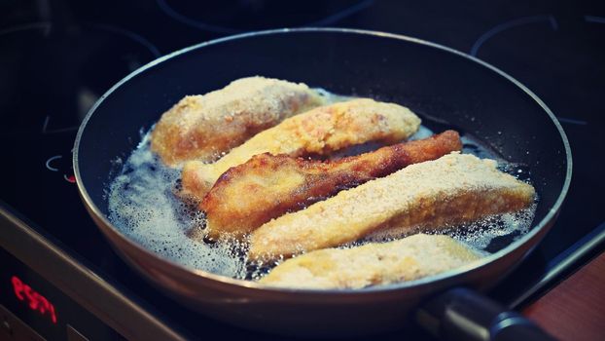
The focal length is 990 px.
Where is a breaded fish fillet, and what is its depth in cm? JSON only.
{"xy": [398, 206], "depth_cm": 53.9}
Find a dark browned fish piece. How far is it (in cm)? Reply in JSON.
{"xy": [302, 181], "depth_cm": 56.1}
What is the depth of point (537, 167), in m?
0.593
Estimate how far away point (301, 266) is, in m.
0.494
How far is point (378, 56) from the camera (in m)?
0.676
